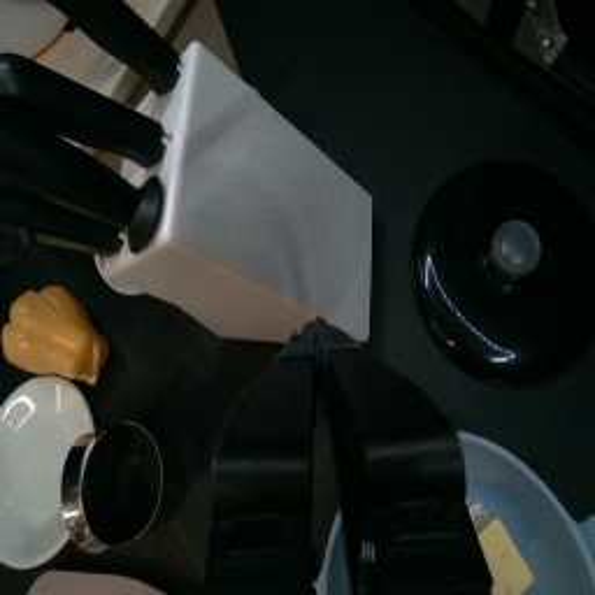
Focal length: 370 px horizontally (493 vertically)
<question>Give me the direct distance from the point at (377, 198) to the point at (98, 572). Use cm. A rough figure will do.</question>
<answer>My estimate is 27 centimetres.</answer>
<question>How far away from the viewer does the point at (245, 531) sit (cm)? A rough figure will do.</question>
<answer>7 centimetres, roughly.</answer>
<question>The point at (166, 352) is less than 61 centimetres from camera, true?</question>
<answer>yes</answer>
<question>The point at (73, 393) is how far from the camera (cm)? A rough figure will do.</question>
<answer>It's about 27 centimetres away.</answer>
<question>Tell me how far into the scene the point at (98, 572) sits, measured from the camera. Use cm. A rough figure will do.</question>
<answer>24 centimetres, roughly.</answer>
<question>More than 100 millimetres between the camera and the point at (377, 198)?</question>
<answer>yes</answer>
